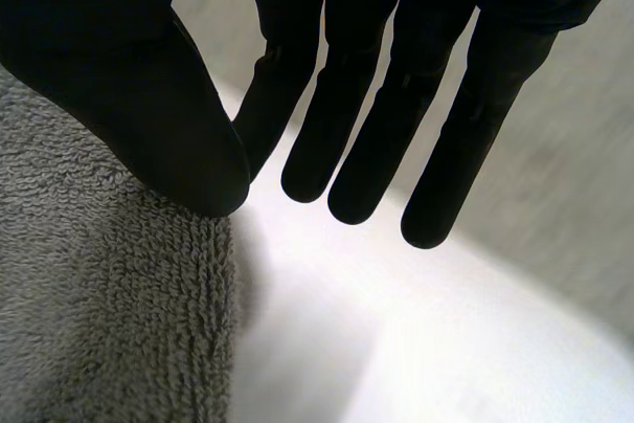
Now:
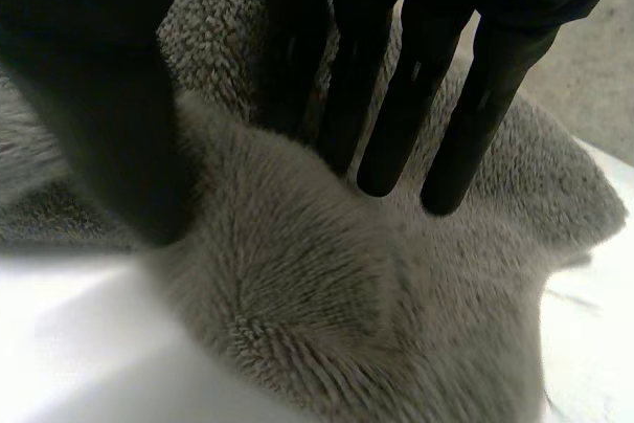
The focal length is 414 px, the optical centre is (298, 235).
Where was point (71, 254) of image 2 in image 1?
out of view
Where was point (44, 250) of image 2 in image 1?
out of view
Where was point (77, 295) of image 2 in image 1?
out of view
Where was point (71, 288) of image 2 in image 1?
out of view
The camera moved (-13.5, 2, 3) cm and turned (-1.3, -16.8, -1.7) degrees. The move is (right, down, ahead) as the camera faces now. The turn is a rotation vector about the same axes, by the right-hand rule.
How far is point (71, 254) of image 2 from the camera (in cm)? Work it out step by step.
In image 1: out of view, so can't triangulate
Depth by eye ~ 13.5 cm
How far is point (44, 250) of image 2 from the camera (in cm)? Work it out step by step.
In image 1: out of view, so can't triangulate
Depth by eye ~ 13.4 cm
